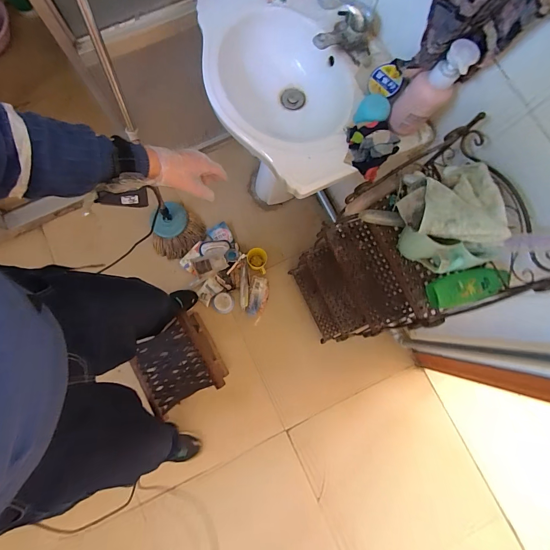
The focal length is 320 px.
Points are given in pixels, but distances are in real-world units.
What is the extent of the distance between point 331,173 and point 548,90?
1.144 feet

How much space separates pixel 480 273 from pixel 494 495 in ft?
3.696

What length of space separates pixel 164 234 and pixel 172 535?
1.115 metres

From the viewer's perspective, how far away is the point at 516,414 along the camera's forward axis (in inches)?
54.21

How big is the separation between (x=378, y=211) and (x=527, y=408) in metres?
1.217

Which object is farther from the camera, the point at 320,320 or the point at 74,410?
the point at 320,320

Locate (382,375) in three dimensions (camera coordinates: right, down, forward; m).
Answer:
(0.403, 0.377, 1.298)

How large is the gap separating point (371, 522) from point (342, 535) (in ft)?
0.398

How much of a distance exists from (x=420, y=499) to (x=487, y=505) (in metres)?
0.221

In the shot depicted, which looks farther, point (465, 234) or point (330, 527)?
point (330, 527)

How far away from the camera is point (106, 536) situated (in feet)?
3.880

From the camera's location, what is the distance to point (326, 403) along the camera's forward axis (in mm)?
1303

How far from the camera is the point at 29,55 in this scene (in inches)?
54.48

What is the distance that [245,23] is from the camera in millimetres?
752

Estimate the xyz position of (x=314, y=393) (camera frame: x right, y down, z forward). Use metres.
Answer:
(0.149, 0.470, 1.343)

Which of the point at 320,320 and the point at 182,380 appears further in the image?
the point at 320,320

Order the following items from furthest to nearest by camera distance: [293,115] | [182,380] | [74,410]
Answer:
[182,380], [293,115], [74,410]

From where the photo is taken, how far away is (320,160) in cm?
68.8

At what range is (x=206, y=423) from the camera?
1287 mm

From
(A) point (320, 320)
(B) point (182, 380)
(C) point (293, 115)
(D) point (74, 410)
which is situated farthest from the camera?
(A) point (320, 320)

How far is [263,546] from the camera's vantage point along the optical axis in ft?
4.104

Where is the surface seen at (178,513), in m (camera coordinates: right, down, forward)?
(-0.376, 0.898, 1.240)

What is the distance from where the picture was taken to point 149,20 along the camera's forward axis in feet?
2.419
